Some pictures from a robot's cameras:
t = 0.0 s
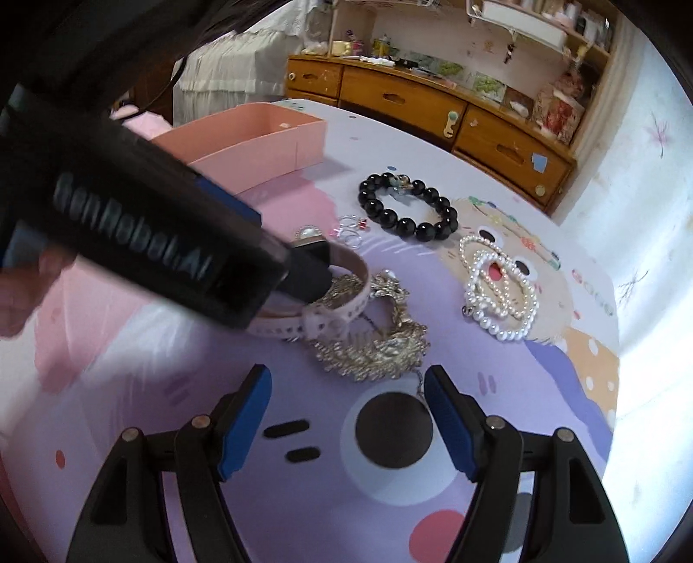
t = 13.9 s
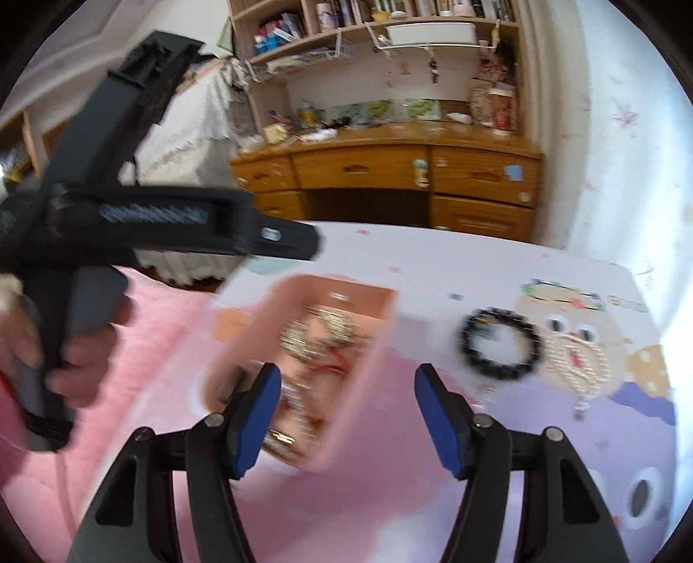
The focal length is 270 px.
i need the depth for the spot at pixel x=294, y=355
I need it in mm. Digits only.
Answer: 271
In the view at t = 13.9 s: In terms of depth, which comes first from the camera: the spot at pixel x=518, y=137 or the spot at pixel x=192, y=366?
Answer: spot at pixel x=192, y=366
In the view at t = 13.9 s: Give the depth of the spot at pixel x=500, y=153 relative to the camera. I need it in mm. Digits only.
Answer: 574
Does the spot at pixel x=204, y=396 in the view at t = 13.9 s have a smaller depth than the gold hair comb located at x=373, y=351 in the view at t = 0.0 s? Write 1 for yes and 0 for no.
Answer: 0
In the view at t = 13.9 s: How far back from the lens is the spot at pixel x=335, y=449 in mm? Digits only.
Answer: 188
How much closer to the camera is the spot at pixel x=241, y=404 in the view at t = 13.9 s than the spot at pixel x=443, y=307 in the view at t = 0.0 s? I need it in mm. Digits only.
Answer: 82
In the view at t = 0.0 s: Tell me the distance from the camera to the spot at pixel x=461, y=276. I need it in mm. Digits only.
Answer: 187
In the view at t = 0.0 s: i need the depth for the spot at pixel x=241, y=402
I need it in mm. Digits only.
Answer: 83
